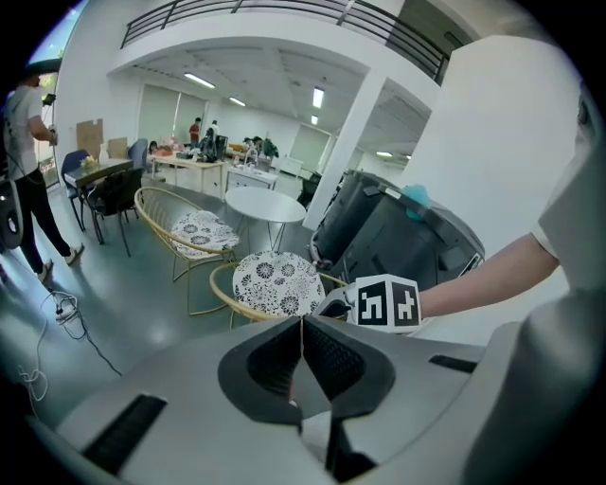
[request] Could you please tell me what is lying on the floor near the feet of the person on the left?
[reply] Some cables
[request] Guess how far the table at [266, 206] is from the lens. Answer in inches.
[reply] The z-distance from the camera to the table at [266, 206] is 30.4 in.
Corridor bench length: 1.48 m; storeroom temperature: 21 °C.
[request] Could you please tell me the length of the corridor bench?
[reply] 1.48 m
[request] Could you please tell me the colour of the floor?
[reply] Greyish green
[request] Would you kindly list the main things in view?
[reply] There are chairs with patterned cushions, a round table, desks, large dark containers, cables on the floor, a few people and a gripper.
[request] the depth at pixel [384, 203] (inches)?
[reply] The distance between the lens and pixel [384, 203] is 27.9 in.
